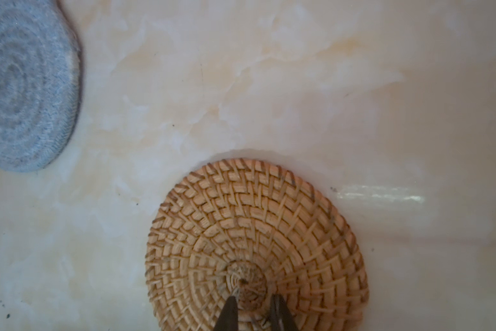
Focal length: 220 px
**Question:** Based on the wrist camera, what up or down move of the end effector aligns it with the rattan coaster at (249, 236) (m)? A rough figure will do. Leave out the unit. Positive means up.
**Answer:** +0.02

